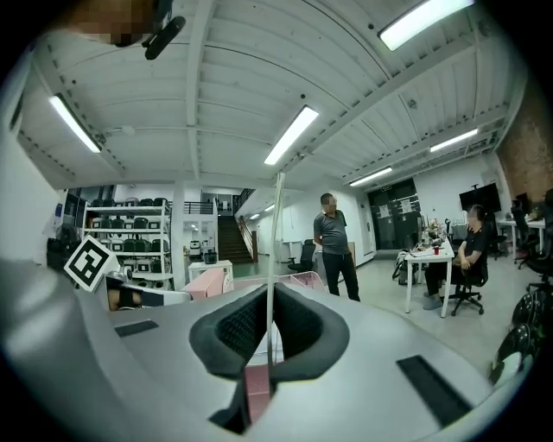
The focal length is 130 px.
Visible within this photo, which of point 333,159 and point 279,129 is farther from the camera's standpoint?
point 333,159

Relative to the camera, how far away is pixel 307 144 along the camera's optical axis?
2.266m

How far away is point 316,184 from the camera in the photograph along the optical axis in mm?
3727

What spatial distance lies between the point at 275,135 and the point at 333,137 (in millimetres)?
971

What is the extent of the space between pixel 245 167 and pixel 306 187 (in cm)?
206.5

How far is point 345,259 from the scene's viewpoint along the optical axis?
1.564 metres

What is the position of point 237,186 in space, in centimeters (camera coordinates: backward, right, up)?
(-327.8, -97.1, 81.4)

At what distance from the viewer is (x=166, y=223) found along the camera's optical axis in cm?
227.1

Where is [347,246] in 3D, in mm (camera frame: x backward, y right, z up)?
(-1625, 1000, -388)

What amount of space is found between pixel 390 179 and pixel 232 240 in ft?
20.198

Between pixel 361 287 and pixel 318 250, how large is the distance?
1.385 m

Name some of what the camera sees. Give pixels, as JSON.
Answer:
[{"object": "notebook", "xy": [270, 287]}]

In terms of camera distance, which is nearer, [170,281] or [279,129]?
[279,129]

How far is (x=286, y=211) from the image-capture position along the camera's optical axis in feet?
16.152

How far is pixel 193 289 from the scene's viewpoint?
23.5 centimetres

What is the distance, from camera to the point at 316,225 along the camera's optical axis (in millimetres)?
1753

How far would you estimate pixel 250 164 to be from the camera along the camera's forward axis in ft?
9.287

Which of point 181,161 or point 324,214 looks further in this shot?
point 181,161
